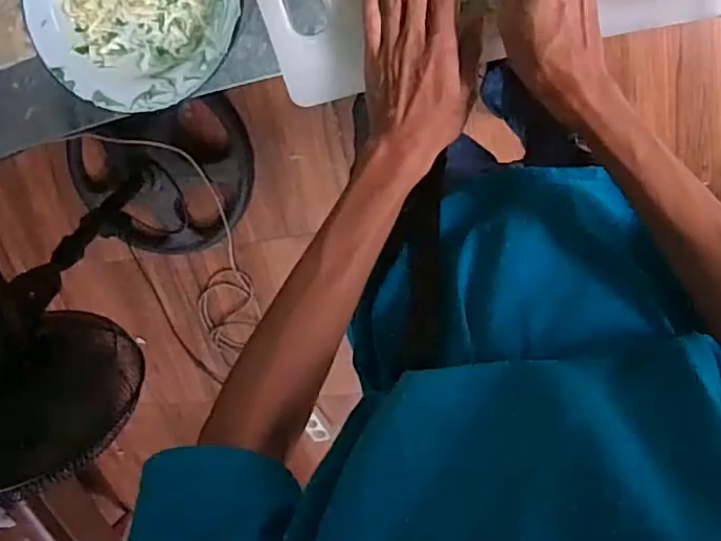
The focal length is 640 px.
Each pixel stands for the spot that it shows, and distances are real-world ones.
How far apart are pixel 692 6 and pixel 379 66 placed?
0.871ft

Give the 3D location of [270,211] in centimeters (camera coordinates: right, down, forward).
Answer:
(-21.2, -13.7, 149.8)

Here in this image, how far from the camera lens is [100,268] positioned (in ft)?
5.408

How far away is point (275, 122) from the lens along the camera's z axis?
139.2cm

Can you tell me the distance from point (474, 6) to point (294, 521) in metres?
0.388

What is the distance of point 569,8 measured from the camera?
39.0cm

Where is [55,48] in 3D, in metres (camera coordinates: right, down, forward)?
(-0.284, -0.200, 0.519)

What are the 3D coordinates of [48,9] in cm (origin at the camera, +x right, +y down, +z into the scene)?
(-28.9, -23.3, 50.1)

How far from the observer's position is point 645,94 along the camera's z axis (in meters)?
1.213

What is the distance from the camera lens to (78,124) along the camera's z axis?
0.605 m

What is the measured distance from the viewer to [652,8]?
45.0 centimetres

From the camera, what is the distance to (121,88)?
1.750 ft

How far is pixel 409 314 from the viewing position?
18.43 inches

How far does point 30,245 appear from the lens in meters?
1.642
